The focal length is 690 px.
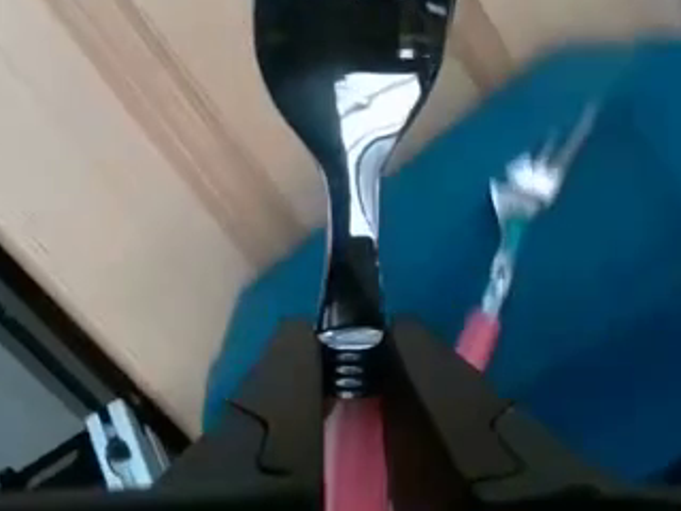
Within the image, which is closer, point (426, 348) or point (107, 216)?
point (426, 348)

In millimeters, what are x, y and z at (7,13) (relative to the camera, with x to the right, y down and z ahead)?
(-108, -78, 213)

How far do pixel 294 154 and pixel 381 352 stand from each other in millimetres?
162

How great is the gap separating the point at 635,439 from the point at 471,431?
0.653ft

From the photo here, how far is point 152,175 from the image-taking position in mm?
243

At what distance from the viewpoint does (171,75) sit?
0.23 meters

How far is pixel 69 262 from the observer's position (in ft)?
0.83

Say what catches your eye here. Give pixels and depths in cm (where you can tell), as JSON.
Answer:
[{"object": "pink-red handle", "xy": [354, 503]}, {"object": "bin", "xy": [654, 173], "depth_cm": 26.7}]

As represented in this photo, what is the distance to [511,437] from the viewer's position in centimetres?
6.8

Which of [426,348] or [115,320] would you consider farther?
[115,320]

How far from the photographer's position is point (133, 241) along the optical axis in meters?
0.25

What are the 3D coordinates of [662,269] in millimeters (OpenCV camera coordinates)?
(128, 5, 284)

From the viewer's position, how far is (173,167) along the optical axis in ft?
0.80

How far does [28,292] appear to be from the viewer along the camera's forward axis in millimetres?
257

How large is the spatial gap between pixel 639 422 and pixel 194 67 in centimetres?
19.5

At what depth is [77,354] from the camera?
0.882ft

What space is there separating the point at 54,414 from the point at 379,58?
10.81 inches

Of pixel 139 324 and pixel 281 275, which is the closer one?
pixel 281 275
